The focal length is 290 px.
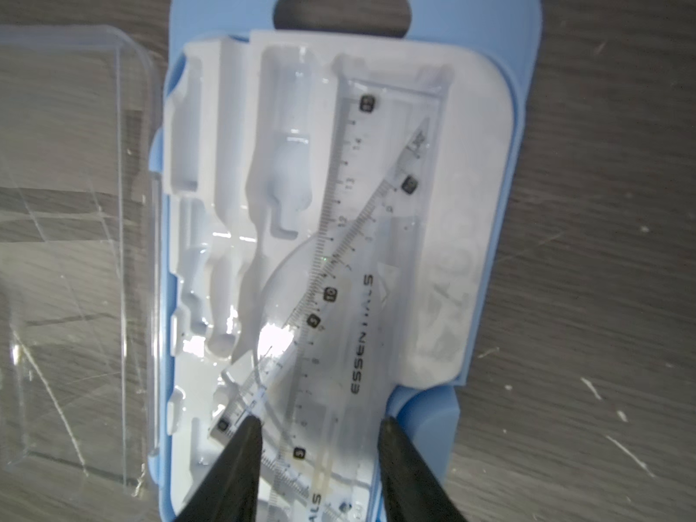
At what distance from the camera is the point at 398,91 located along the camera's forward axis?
0.078 metres

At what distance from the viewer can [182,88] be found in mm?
80

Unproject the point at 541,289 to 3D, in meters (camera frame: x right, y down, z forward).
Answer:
(0.062, 0.009, 0.099)

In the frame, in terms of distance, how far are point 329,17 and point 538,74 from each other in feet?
0.212

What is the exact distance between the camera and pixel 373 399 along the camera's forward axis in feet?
0.289

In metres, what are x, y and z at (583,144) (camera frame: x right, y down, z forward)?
(0.069, -0.032, 0.091)

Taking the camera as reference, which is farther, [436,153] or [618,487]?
[618,487]

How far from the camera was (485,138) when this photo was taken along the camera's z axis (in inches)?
2.98

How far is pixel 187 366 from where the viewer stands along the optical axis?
0.095 metres

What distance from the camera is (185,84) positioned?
79mm

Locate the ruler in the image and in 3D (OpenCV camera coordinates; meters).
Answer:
(369, 136), at (0.005, -0.031, 0.079)

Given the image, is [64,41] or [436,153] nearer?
[436,153]

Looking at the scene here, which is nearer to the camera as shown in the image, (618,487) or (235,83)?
(235,83)

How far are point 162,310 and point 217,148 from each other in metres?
0.054

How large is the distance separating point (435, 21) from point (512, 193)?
0.050m

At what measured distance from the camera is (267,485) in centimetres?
9.7

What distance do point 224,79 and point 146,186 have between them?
56 millimetres

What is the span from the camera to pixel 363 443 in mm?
91
